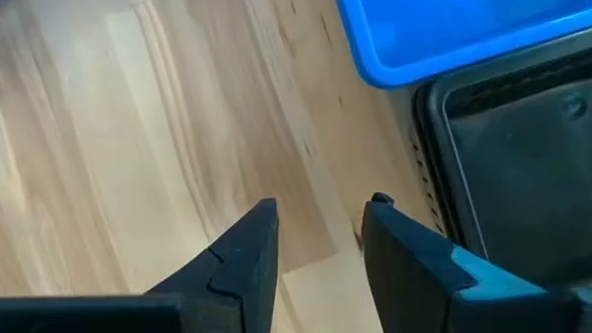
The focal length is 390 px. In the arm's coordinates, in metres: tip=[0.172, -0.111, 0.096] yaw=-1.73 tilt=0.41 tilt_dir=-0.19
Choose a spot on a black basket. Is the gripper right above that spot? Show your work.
Black basket: pixel (546, 170)
Going straight down, the gripper lands at: (301, 189)
Error right in the image ≈ 0.140 m
Error up in the image ≈ 0.012 m
Image right, in the arm's axes = (cos(yaw), sin(yaw)) = (cos(-1.73), sin(-1.73)) = (-0.159, -0.987)
Image up, in the arm's axes = (-sin(yaw), cos(yaw)) = (0.987, -0.159)
Move = error right × image right + error up × image up = 0.140 × (-0.159, -0.987) + 0.012 × (0.987, -0.159) = (-0.010, -0.140) m
Goal = tip + move = (0.172, -0.111) + (-0.010, -0.140) = (0.162, -0.251) m
Length of the move = √((-0.010)² + (-0.140)²) = 0.140 m
Lined up (within 0.02 m)? 0.140 ≥ 0.02, so no
